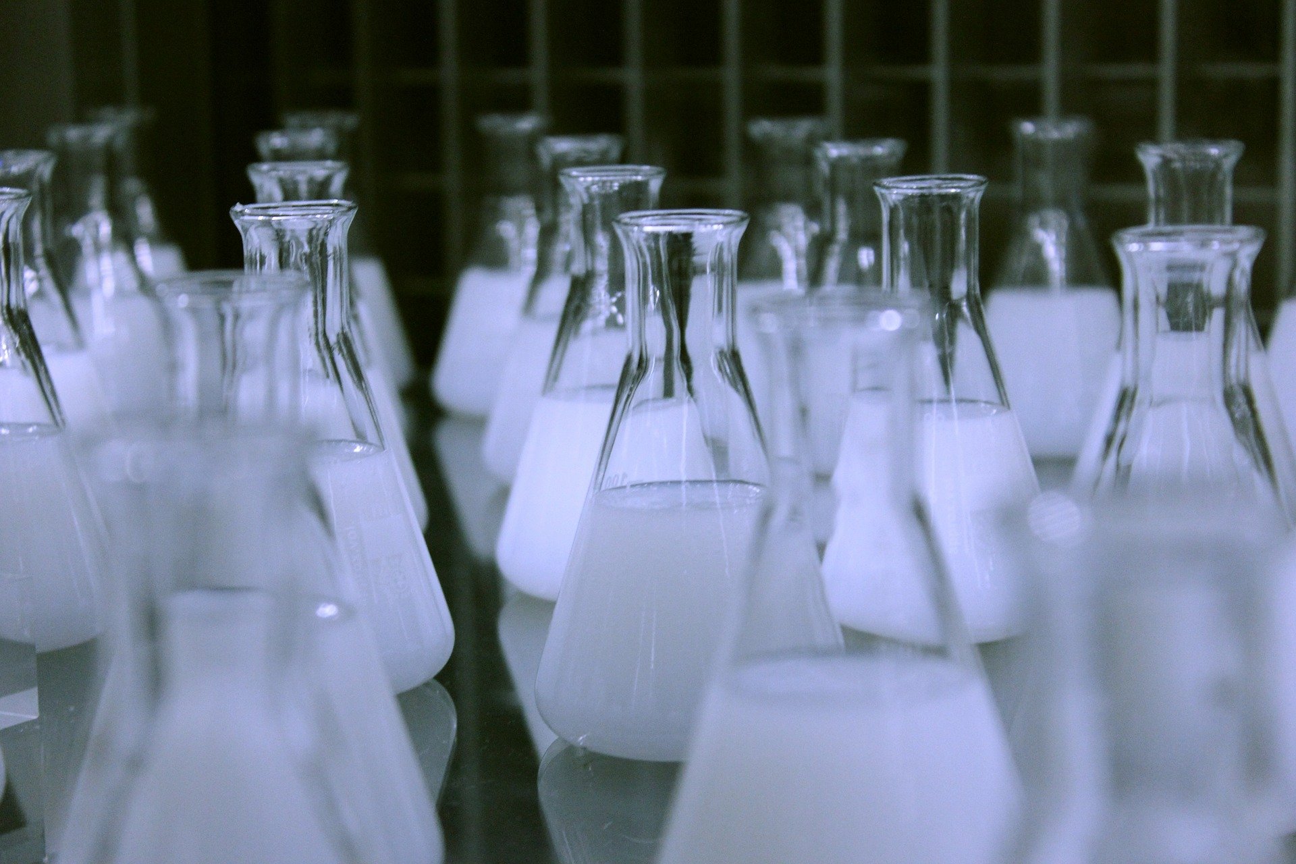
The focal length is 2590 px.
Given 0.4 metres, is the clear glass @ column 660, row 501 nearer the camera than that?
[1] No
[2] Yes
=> 1
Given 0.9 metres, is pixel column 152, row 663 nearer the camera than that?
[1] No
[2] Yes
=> 2
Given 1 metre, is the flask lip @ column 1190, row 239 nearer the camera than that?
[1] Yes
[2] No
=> 1
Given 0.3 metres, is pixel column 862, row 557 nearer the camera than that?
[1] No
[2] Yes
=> 1
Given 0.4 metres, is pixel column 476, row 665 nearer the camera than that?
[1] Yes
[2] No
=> 2
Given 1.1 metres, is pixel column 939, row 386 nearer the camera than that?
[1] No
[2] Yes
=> 2
